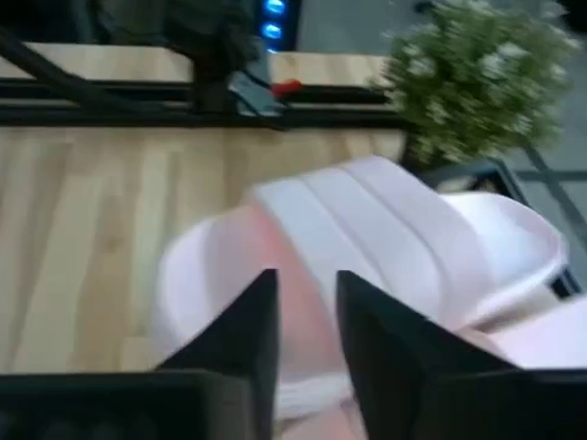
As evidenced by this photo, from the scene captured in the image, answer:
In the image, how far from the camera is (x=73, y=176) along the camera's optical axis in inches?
17.75

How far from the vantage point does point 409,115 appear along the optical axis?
0.398 metres

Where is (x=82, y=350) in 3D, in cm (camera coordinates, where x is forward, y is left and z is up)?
(34.0, 18.4, -11.4)

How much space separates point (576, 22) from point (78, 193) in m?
3.452

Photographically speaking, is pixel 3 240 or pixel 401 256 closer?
pixel 401 256

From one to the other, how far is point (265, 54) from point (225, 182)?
24.0 cm

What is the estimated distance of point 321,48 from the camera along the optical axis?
2248 mm

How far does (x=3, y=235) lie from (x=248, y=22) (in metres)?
0.345

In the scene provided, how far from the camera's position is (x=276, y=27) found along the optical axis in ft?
5.769

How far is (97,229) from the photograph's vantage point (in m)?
0.414

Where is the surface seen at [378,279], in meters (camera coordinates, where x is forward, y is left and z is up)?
(0.147, -0.031, -0.022)

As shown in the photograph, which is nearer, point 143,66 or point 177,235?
point 177,235

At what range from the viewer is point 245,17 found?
433mm

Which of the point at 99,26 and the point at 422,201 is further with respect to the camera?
the point at 99,26

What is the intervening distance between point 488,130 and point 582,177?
6.338 feet

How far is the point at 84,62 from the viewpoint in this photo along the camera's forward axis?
569 mm

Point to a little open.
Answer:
(307, 319)

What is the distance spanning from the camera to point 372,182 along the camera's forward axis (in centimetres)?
17.8
